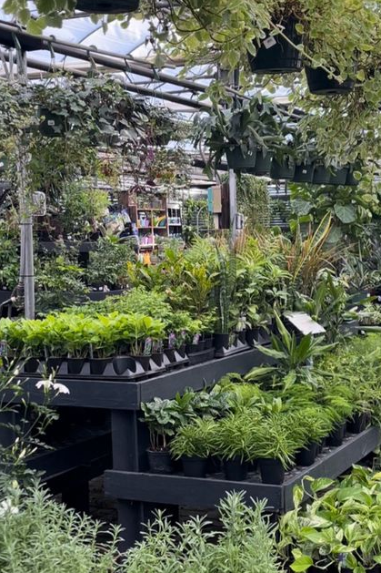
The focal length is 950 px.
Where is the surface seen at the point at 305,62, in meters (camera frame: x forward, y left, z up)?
(3.50, -0.42, 0.82)

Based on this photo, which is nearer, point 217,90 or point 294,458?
point 217,90

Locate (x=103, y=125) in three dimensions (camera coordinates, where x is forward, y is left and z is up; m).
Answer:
(5.55, 0.50, 0.93)

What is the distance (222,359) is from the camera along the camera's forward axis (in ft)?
14.3

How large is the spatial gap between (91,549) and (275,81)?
2.21m

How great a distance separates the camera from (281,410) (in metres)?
3.82

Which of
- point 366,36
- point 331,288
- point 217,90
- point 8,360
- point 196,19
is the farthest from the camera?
point 331,288

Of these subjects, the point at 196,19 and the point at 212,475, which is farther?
the point at 212,475

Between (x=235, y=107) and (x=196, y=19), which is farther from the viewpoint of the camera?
(x=235, y=107)

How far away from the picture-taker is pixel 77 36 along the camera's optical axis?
11.5 meters

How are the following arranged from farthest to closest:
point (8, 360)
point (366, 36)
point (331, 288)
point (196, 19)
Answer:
point (331, 288), point (8, 360), point (366, 36), point (196, 19)

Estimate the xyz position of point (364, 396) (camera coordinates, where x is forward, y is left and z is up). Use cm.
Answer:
(420, -78, -49)

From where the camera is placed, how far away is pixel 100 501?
559cm

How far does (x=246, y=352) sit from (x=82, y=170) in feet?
7.17

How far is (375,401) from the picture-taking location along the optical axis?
428cm

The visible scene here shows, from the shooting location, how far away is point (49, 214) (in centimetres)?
868

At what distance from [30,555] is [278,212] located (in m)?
8.09

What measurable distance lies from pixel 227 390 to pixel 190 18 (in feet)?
6.78

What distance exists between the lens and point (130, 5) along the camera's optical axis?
220 centimetres

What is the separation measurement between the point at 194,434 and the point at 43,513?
1436mm

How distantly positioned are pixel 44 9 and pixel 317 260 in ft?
12.0

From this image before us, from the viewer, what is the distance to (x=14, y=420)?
147 inches

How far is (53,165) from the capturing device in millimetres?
5910
